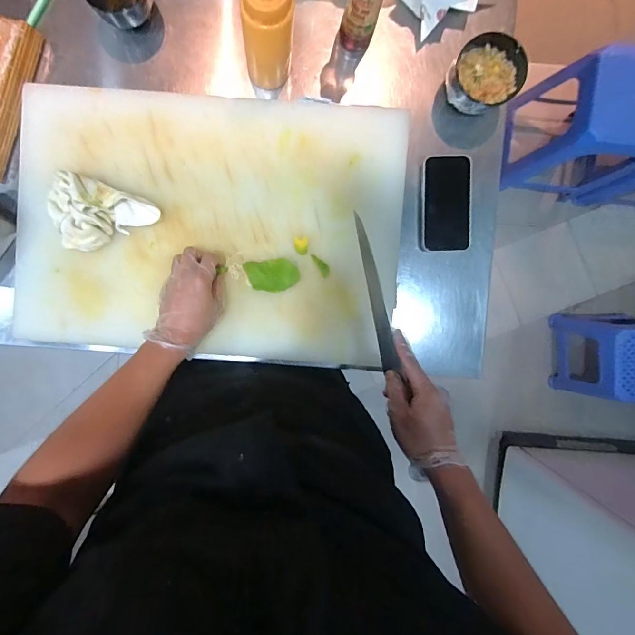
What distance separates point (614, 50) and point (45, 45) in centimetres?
123.8

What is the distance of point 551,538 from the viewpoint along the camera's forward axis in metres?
1.132

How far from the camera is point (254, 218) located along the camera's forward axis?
553 millimetres

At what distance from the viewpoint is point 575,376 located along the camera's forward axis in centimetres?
140.0

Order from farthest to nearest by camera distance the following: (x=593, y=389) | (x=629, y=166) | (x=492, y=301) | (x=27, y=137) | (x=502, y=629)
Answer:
(x=492, y=301), (x=593, y=389), (x=629, y=166), (x=27, y=137), (x=502, y=629)

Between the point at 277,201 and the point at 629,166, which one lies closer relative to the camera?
the point at 277,201

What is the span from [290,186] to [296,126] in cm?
9.0

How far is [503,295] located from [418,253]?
1.052 metres

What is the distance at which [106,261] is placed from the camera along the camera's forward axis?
1.741 feet

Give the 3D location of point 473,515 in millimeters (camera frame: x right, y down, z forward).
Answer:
(162, 210, 433)

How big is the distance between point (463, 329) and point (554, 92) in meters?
0.908

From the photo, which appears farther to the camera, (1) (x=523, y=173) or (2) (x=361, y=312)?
(1) (x=523, y=173)

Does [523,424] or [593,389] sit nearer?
[593,389]

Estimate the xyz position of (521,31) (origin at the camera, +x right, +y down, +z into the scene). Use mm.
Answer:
(897, -1295, 1701)

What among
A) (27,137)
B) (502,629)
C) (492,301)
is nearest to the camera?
(502,629)

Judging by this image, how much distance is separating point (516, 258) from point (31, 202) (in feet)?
4.973

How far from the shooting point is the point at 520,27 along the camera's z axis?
170.0 cm

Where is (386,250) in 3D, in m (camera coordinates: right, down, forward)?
(0.101, -0.105, 0.575)

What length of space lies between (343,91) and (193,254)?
36.1 centimetres

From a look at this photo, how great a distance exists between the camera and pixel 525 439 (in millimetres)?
1387

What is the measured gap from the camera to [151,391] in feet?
1.395

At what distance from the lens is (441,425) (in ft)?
1.530

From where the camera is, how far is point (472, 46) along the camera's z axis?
0.530 m
